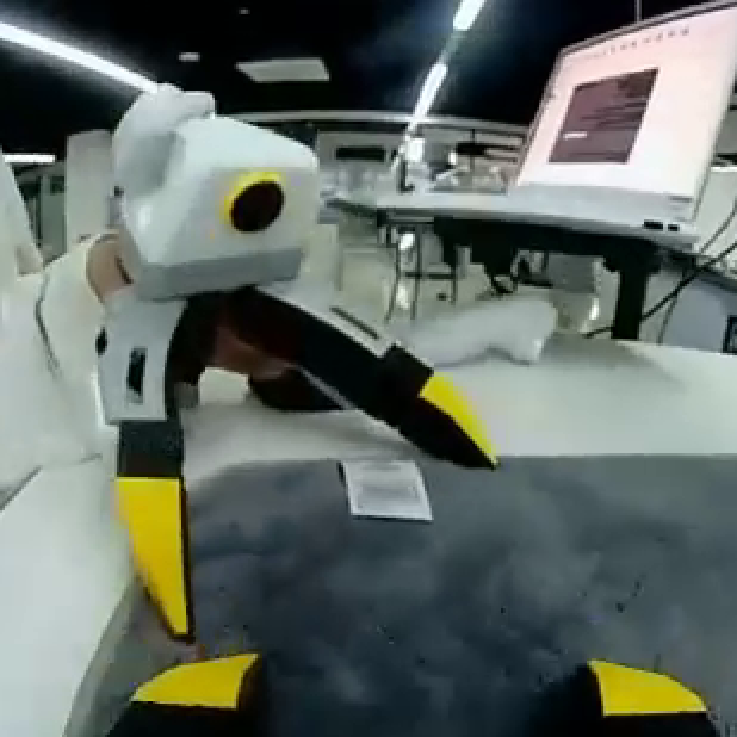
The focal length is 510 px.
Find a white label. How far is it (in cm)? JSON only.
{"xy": [385, 487], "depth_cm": 20.4}
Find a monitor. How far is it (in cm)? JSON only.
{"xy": [633, 103], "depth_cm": 38.2}
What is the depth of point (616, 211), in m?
0.33
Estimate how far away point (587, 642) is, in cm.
13.4
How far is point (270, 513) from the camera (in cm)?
18.5
